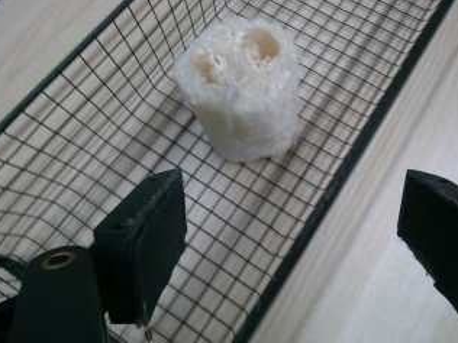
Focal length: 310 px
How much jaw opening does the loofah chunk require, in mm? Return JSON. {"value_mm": 57}
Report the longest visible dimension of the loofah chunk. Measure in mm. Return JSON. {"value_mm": 83}
